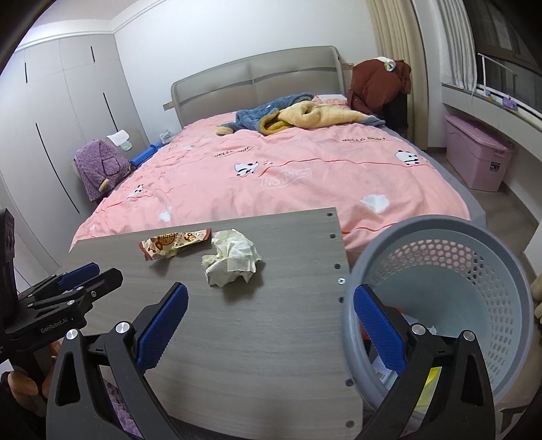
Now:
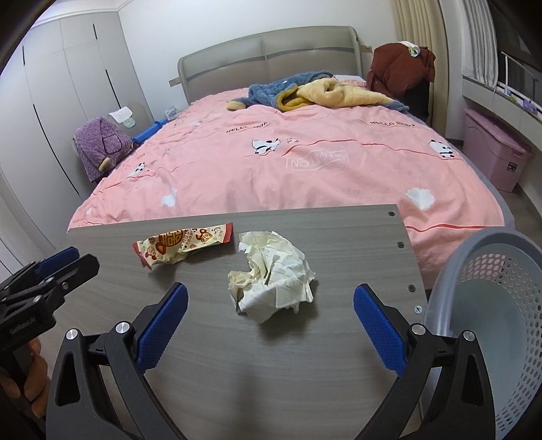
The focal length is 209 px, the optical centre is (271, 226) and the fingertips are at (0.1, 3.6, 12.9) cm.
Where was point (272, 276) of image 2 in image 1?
[229, 256]
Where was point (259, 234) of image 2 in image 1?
[225, 232]
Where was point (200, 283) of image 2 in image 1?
[186, 268]
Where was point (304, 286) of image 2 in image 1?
[249, 261]
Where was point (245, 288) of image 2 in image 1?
[212, 264]
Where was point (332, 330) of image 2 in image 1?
[272, 294]
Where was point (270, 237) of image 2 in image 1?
[231, 233]
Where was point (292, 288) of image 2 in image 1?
[239, 261]
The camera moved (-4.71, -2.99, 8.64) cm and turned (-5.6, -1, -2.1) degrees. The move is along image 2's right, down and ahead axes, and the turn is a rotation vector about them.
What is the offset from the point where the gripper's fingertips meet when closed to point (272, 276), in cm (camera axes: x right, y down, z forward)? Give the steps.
Same point in image 1: (229, 256)
Lens distortion: small
Without the rotation = (229, 256) rotated by (5.6, 1, 2.1) degrees = (232, 234)
Shift in y = 234 - 276 = -42 px
Pixels from centre = 234 - 226 = 8 px
Depth = (focal length * move down - pixels from centre * move ahead) / shift = (209 * (-2.99) - 8 * 8.64) / (-42) = (-624.91 - 69.12) / (-42) = -694.03 / (-42) = 16.5 cm
Right of the camera ≈ 0.1 cm
Down from the camera ≈ 4.1 cm
Offset = (right, down, depth) - fingertips = (0.1, 4.1, 16.5) - (0.1, 3.6, 12.9) = (0.0, 0.5, 3.6) cm
Would closing now pinch that exact spot? no
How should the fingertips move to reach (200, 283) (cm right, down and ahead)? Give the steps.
Same point in image 1: (186, 268)
Lens distortion: small
Without the rotation = (186, 268) rotated by (5.6, 1, 2.1) degrees = (190, 244)
Shift in y = 244 - 283 = -39 px
Pixels from centre = 244 - 226 = 18 px
Depth = (focal length * move down - pixels from centre * move ahead) / shift = (209 * (-2.99) - 18 * 8.64) / (-39) = (-624.91 - 155.52) / (-39) = -780.43 / (-39) = 20.0 cm
Right of the camera ≈ -7.3 cm
Down from the camera ≈ 5.8 cm
Offset = (right, down, depth) - fingertips = (-7.3, 5.8, 20.0) - (0.1, 3.6, 12.9) = (-7.4, 2.2, 7.1) cm
Would closing now pinch that exact spot? no
